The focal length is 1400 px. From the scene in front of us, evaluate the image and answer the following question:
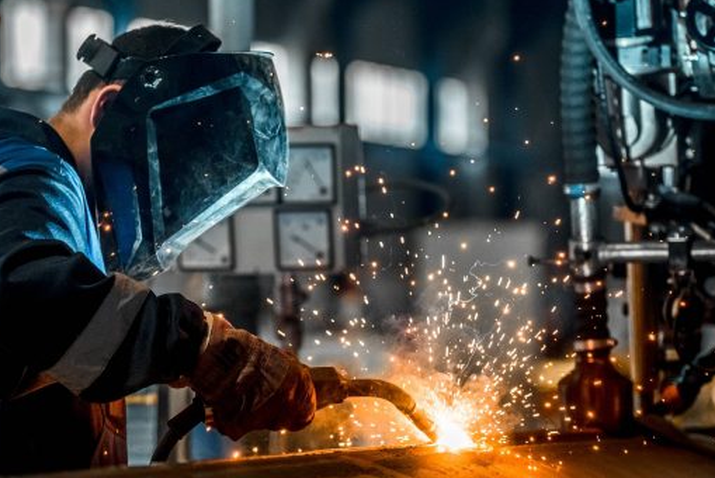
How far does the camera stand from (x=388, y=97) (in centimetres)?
1216

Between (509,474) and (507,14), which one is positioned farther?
(507,14)

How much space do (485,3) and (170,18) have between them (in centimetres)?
467

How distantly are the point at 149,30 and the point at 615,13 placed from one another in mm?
1570

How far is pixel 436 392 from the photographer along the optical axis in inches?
155

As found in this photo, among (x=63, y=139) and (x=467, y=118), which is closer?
(x=63, y=139)

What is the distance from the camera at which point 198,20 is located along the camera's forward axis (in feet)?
33.2

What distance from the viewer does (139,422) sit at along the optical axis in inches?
432

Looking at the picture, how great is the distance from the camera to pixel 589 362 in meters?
3.46

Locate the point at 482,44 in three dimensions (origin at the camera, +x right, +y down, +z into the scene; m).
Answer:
(1.20, -1.87, 13.46)

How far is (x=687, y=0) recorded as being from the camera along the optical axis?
13.5 ft

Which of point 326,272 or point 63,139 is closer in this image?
point 63,139

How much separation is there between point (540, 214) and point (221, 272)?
302 inches

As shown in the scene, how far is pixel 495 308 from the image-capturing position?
36.5ft

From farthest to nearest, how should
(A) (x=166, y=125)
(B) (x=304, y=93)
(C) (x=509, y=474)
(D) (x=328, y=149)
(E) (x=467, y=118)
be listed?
(E) (x=467, y=118), (B) (x=304, y=93), (D) (x=328, y=149), (A) (x=166, y=125), (C) (x=509, y=474)

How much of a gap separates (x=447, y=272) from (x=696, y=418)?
8.43m

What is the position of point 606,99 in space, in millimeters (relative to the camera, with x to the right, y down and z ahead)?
(760, -427, 4264)

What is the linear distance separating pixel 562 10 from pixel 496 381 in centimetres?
942

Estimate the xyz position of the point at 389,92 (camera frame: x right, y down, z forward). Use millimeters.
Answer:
(283, -1284, 12226)

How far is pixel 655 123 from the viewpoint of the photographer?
4.36 m

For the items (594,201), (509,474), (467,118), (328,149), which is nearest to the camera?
(509,474)

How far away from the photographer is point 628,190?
445 centimetres

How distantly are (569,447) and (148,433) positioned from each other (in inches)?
303
